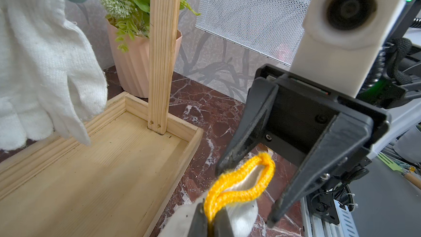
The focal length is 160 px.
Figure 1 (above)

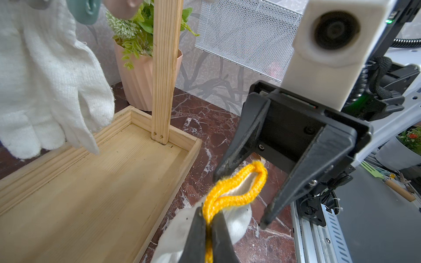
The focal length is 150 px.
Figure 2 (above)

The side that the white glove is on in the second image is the left.
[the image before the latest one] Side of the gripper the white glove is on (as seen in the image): left
